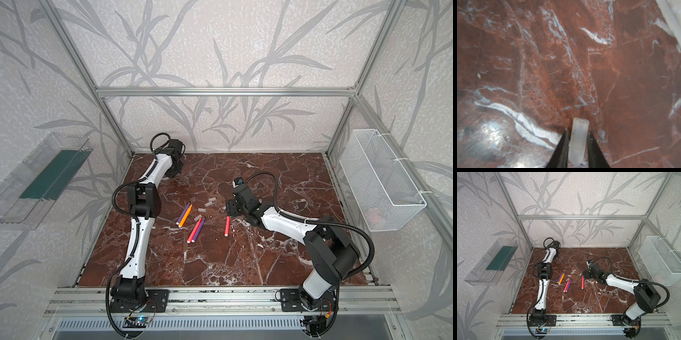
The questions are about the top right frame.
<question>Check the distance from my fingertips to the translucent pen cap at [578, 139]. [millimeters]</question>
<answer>The fingertips are 4 millimeters from the translucent pen cap at [578, 139].</answer>
